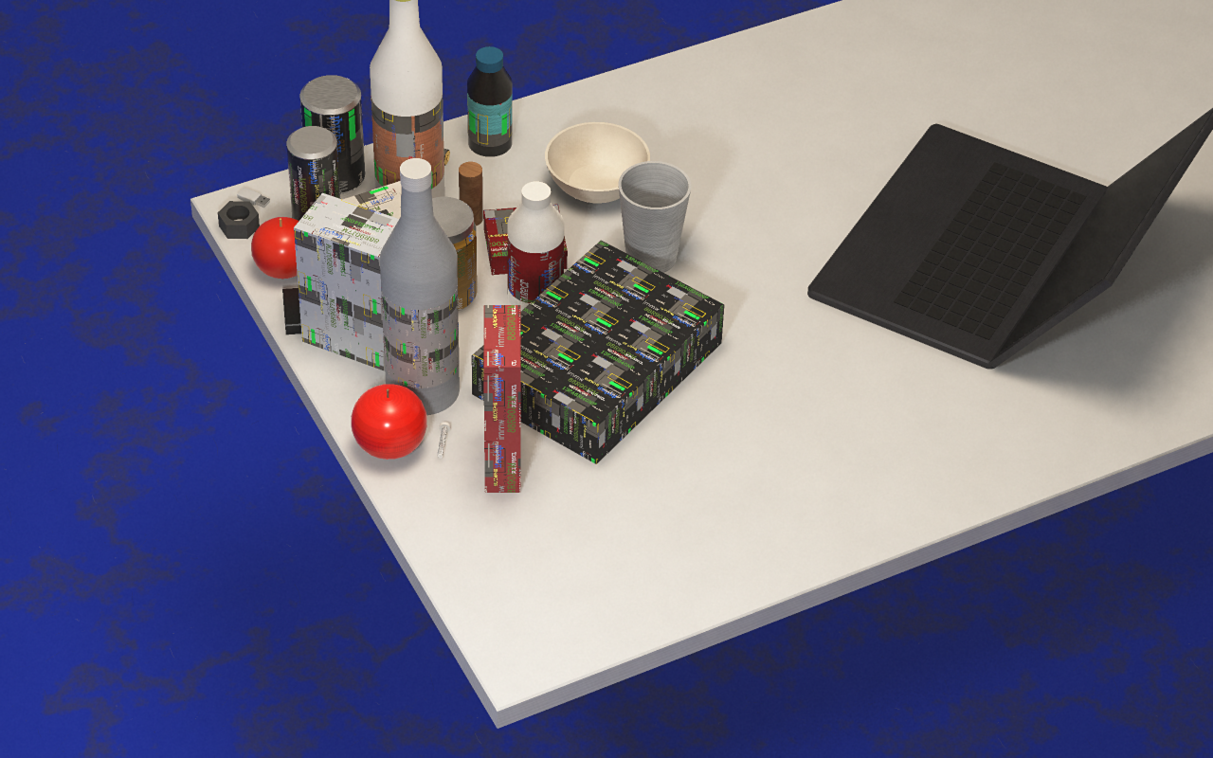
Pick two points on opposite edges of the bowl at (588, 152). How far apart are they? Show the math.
Real size ≈ 8.2 cm
Edges: (561, 131), (619, 177)
Size in pixels = √((619 - 561)² + (177 - 131)²) = 74 px
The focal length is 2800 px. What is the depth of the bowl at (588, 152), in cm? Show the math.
Depth = focal length · real size / size in pixels = 2800 · 8.2 / 74 = 310.3 cm
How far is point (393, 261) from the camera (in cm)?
272.4
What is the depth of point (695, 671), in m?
3.577
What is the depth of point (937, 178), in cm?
311.4
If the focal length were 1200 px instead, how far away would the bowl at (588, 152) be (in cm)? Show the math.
Depth = focal length · real size / size in pixels = 1200 · 8.2 / 74 = 133.0 cm
